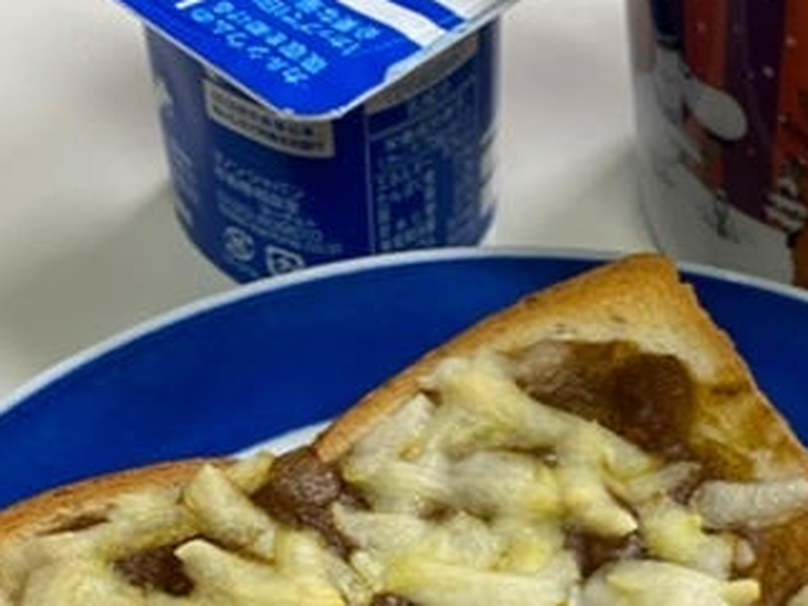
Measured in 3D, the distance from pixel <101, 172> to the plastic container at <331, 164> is 0.063 m.
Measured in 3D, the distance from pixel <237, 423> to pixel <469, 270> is 0.040 m.
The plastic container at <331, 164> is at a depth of 0.415 m.
